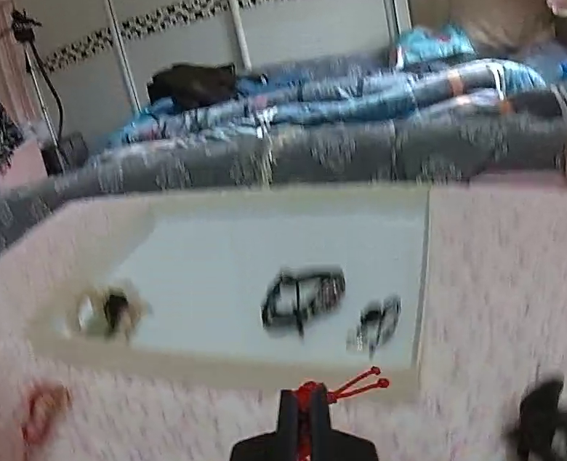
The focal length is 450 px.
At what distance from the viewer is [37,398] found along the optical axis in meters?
0.305

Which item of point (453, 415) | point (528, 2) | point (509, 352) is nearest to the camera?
point (453, 415)

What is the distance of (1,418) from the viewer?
0.291 meters

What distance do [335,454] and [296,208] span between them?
15.51 inches

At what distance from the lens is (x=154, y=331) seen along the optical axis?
357 mm

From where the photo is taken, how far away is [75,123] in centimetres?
338.4

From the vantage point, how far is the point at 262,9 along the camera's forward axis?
2.594 m

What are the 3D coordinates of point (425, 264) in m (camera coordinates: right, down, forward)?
(0.120, 0.027, 0.366)

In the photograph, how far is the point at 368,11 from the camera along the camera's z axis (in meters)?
2.421

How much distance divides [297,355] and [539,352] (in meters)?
0.167

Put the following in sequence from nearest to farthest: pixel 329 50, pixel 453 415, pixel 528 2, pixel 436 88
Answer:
pixel 453 415 → pixel 436 88 → pixel 528 2 → pixel 329 50

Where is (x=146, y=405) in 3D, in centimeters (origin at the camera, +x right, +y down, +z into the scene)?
(-9.7, 11.9, 28.5)

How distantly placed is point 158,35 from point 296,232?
9.613 feet

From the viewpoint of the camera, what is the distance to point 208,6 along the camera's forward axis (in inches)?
105.71

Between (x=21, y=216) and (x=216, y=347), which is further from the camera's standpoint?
(x=21, y=216)

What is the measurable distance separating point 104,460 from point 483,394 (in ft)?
0.798

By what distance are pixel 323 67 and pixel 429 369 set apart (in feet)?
8.386

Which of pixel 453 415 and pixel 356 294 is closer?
pixel 453 415

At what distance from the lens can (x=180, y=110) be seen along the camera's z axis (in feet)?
7.626

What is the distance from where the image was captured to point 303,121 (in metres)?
1.469

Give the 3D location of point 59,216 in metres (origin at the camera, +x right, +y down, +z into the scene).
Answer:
(-0.381, -0.033, 0.699)

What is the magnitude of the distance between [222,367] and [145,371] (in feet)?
0.237

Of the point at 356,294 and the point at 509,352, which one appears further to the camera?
the point at 356,294
